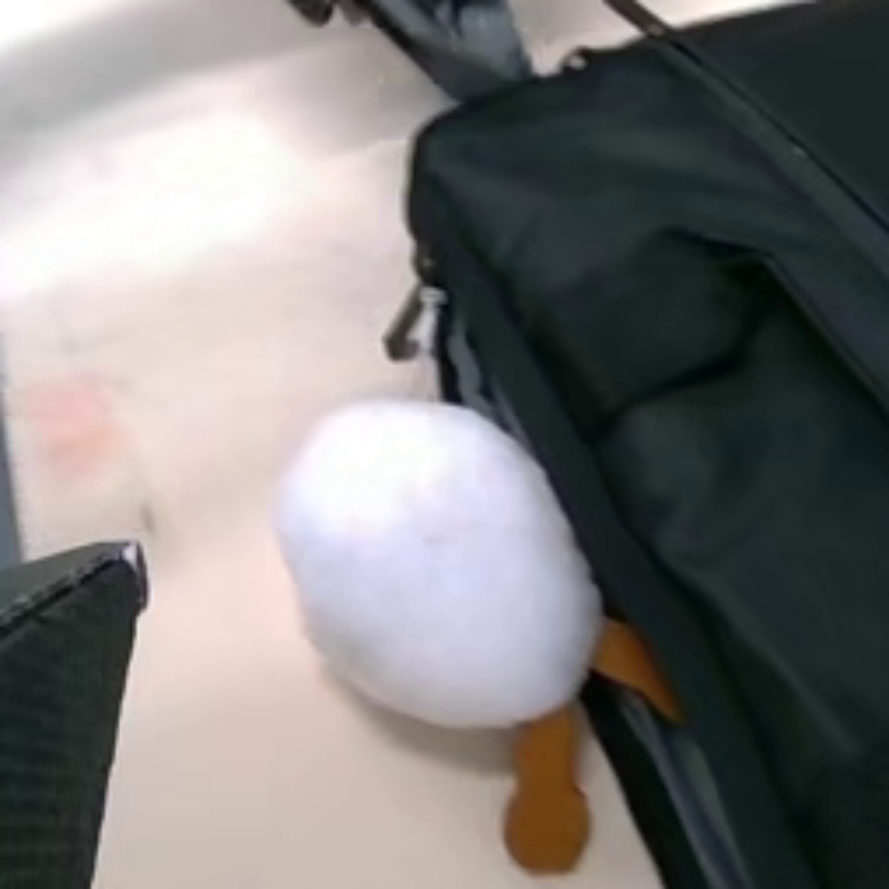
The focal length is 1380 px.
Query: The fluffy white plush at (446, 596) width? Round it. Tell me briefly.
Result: Somewhere near 2 inches.
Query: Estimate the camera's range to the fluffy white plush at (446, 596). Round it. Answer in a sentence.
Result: I'd say 11 inches.
